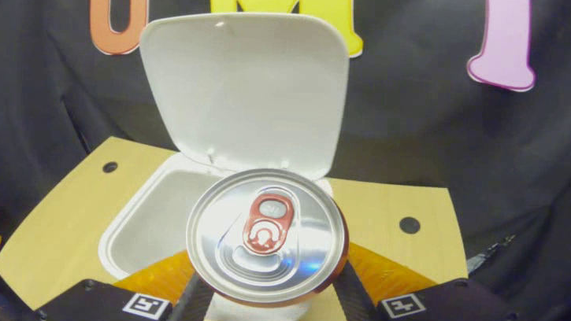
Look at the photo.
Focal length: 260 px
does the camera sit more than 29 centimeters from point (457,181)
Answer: yes
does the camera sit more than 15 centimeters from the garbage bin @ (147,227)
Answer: yes
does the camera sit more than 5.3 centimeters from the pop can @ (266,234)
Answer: yes
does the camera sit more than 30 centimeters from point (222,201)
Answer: no
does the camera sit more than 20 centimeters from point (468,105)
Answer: yes
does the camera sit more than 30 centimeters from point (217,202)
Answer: no
